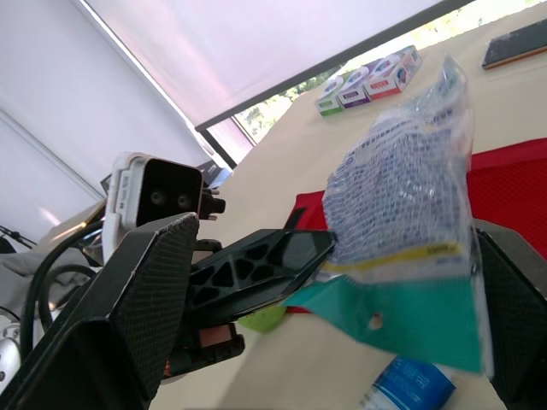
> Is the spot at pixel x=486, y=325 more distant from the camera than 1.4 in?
yep
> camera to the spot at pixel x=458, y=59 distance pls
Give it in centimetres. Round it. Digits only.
48
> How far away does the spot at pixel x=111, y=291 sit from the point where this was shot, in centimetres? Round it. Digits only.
6
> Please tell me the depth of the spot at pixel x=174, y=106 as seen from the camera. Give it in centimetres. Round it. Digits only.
141
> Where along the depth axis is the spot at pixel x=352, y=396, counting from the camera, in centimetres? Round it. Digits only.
23
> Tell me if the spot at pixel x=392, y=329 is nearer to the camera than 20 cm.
yep
